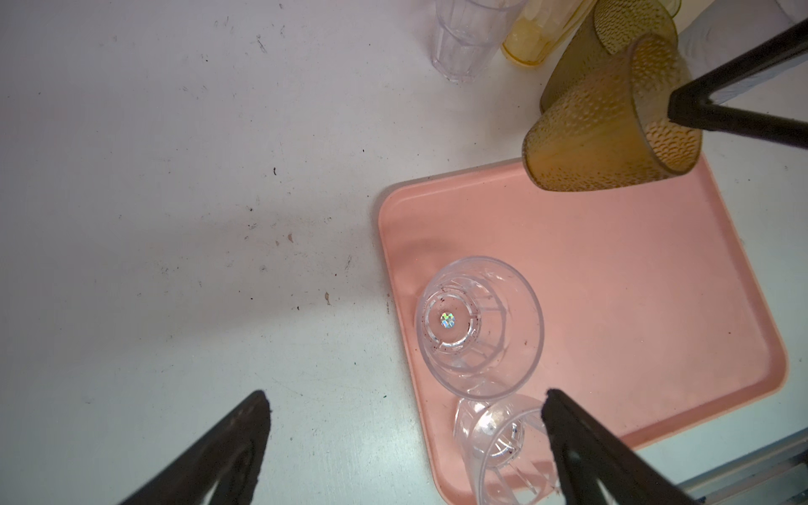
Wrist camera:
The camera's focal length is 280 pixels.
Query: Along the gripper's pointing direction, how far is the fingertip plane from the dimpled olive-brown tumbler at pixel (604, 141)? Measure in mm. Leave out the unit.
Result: 105
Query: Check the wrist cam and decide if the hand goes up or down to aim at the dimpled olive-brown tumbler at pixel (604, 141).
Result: up
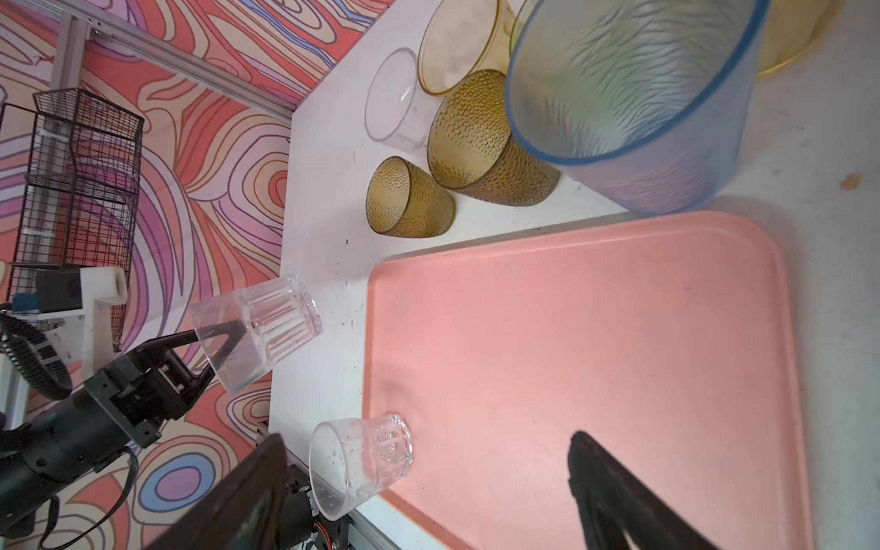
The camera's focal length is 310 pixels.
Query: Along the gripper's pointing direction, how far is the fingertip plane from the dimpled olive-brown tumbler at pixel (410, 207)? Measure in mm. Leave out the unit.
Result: 220
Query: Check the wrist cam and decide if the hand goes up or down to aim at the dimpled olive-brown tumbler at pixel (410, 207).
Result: up
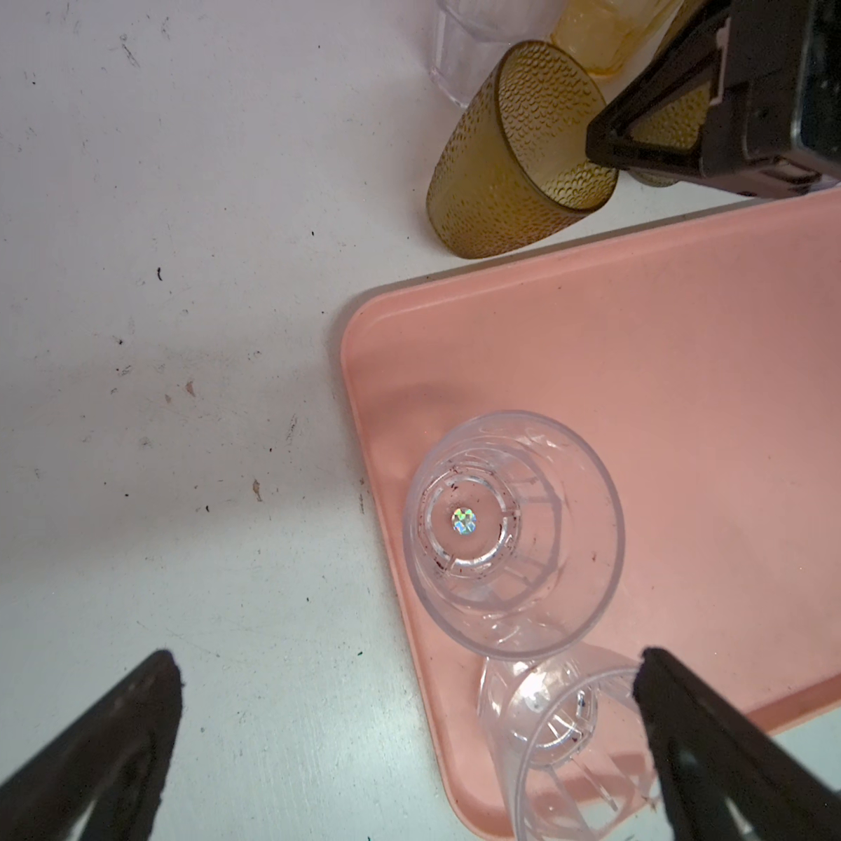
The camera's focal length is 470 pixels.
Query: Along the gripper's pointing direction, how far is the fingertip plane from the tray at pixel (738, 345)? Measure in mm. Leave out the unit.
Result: 216
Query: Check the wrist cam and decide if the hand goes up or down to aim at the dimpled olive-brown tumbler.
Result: up
